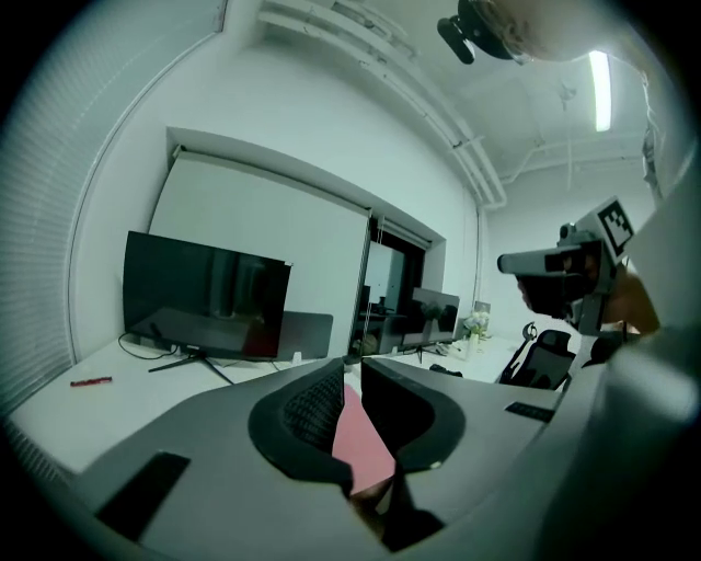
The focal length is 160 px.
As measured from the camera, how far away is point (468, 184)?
2.010 meters

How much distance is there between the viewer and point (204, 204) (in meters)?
0.664

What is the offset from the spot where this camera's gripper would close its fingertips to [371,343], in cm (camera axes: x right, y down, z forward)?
(19.3, 49.9, 128.4)

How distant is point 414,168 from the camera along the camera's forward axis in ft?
4.306

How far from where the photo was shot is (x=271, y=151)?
2.300 ft

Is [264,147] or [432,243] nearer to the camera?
[264,147]

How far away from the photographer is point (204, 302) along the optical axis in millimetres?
465

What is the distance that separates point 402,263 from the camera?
167.2 cm

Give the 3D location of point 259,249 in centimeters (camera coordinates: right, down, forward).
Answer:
(-49.7, -17.5, 84.3)

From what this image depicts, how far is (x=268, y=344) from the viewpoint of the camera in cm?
57.5

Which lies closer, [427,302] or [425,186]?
[427,302]

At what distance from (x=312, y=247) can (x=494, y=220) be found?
10.090ft

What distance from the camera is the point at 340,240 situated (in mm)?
1109

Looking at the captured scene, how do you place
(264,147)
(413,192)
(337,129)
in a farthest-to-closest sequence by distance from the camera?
(413,192)
(337,129)
(264,147)

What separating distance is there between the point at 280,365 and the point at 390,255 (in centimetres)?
129.8

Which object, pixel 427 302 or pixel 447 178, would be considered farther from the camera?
pixel 447 178

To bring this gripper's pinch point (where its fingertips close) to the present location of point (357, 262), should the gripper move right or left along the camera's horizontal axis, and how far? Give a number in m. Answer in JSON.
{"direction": "right", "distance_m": 0.055}

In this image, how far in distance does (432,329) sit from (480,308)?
1.088 m

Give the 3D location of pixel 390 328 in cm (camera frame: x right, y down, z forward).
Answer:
(27.3, 31.2, 104.8)

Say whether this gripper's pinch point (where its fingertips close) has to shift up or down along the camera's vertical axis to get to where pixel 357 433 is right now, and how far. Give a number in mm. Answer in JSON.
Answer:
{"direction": "down", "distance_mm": 395}

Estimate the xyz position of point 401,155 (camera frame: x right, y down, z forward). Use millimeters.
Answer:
(463, -1113, 1220)

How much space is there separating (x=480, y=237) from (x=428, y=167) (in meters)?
1.559

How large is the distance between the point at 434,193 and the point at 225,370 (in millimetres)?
2107

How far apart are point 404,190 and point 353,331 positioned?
1.207m

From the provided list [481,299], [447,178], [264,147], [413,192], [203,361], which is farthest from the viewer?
[481,299]

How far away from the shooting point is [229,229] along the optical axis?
75.1 centimetres

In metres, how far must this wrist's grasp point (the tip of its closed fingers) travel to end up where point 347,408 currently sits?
0.549
